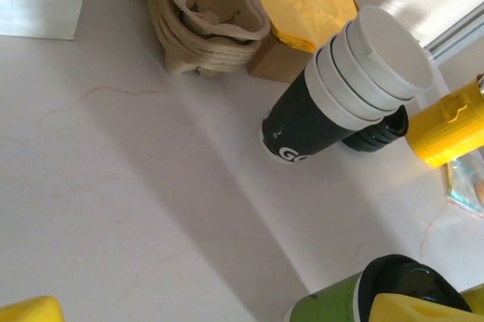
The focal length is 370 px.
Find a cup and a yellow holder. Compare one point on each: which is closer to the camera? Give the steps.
Cup: at (307, 120), depth ≈ 34.1 cm
Yellow holder: at (461, 123), depth ≈ 50.1 cm
Compare the depths: 34.1 < 50.1
Closer: cup
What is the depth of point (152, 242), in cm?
29.5
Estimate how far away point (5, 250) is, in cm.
24.3
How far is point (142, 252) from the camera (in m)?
0.288
